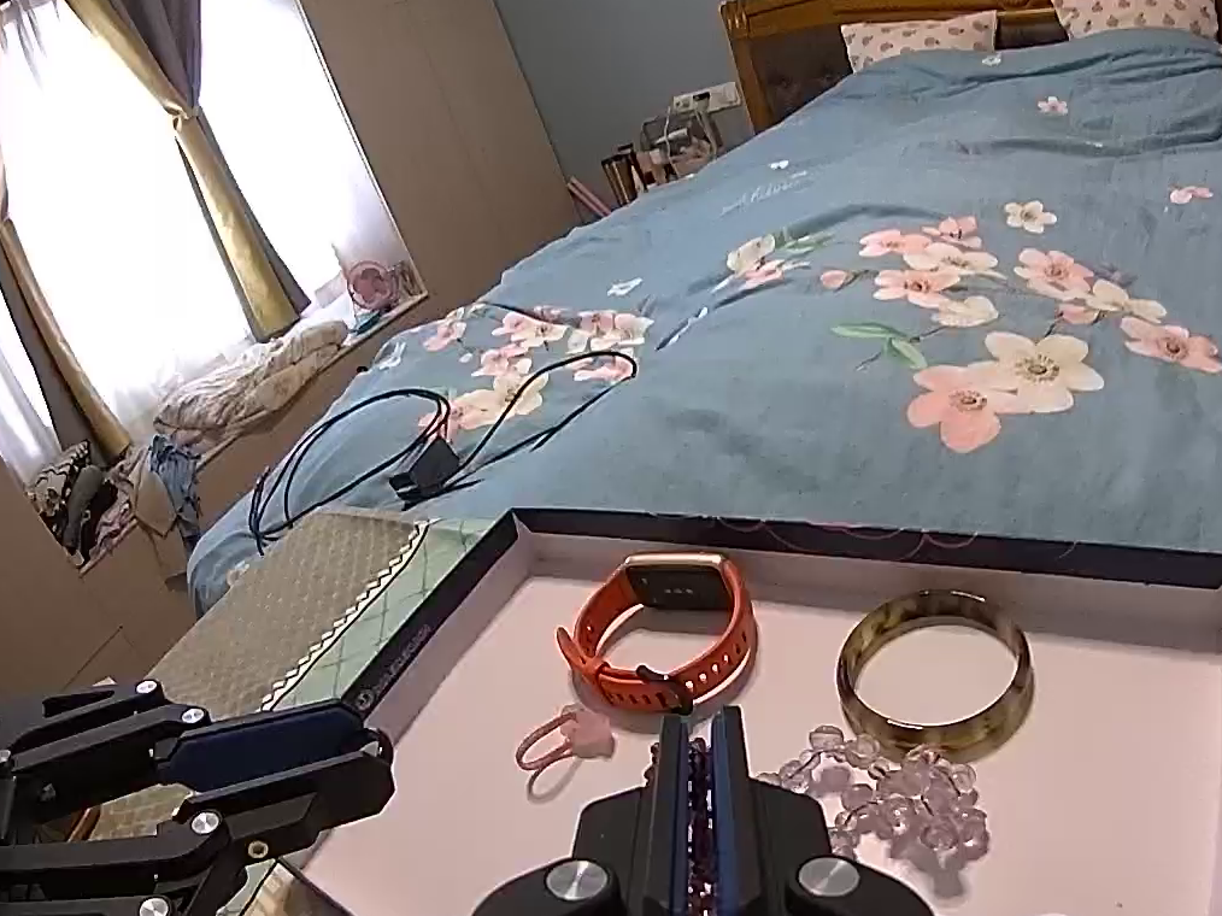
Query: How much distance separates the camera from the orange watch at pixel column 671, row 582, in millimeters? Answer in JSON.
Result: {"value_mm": 276}
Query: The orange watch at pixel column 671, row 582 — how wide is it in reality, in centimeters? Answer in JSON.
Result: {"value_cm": 6.6}
